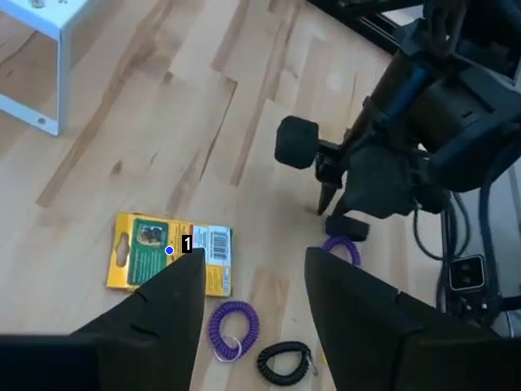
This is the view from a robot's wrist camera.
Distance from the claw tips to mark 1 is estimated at 23.2 centimetres.
